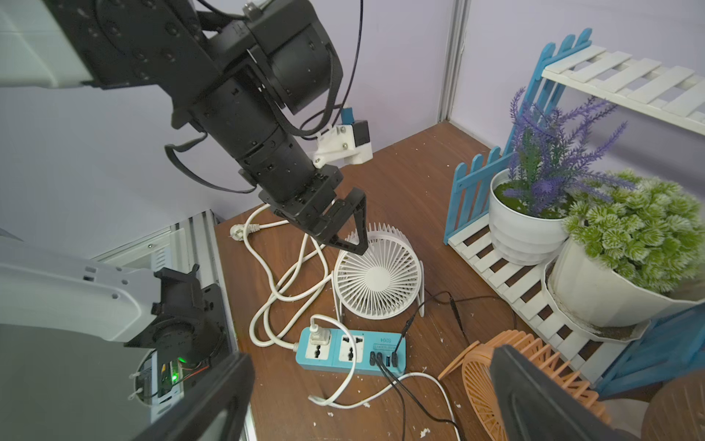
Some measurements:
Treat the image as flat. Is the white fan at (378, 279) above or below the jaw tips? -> In the image, the white fan at (378, 279) is above the jaw tips.
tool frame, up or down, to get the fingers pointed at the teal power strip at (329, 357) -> It's down.
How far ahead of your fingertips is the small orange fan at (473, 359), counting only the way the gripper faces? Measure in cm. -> The small orange fan at (473, 359): 12.6 centimetres.
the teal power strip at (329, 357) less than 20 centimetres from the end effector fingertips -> no
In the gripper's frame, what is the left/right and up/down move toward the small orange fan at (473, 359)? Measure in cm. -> It's 13.0 centimetres to the right and 16.8 centimetres down.
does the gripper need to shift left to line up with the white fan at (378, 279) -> no
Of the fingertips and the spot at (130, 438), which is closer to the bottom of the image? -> The spot at (130, 438) is nearer the bottom of the image than the fingertips.
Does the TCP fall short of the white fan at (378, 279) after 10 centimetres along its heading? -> yes
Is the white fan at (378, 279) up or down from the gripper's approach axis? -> In gripper coordinates, pointing straight at the white fan at (378, 279) requires the gripper to move down.
